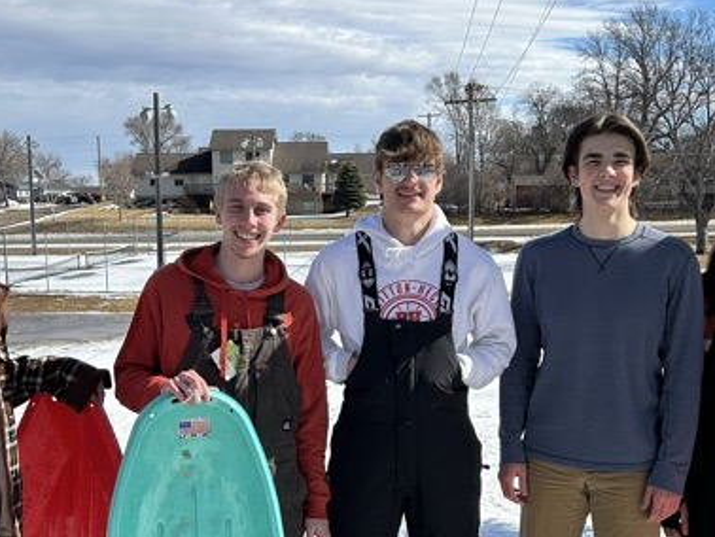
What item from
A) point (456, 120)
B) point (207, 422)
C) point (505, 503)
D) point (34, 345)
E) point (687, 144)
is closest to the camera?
point (207, 422)

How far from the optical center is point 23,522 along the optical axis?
3006 mm

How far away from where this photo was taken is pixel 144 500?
279 centimetres

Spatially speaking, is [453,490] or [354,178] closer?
[453,490]

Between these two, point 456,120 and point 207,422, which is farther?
point 456,120

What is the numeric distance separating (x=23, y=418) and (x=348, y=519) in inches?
44.9

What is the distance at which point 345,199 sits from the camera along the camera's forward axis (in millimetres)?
73997

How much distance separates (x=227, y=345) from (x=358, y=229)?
0.68 meters

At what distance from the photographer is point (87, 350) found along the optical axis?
14.0m

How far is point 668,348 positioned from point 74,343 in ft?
44.5

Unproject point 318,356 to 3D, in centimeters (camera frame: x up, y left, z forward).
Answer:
(-29, 13, 302)

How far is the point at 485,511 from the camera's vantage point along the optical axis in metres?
6.11

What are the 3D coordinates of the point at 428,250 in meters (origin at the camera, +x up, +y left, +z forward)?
(0.06, -0.24, 3.17)

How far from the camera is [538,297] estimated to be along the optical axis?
128 inches

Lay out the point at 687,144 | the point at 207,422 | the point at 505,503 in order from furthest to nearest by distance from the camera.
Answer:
the point at 687,144 → the point at 505,503 → the point at 207,422

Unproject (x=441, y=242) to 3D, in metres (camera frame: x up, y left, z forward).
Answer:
(0.08, -0.28, 3.19)

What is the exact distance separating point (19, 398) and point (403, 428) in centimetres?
122

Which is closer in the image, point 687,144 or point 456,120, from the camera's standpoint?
point 687,144

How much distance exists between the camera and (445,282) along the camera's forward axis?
315cm

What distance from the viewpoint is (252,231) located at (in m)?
2.91

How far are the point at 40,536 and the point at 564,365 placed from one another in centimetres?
184

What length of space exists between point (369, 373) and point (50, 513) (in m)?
1.18

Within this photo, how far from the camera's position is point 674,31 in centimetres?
4210
